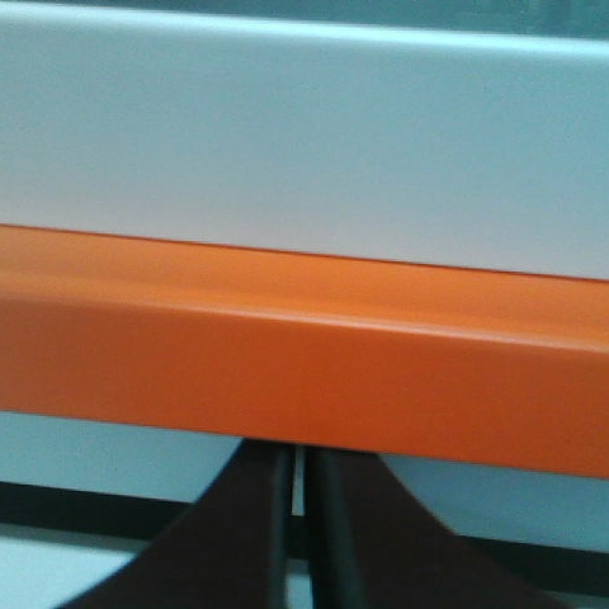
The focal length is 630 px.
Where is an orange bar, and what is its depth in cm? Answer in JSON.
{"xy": [481, 367], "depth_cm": 8.7}
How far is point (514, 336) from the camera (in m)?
0.086
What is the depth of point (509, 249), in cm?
9.7
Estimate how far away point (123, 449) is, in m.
0.128
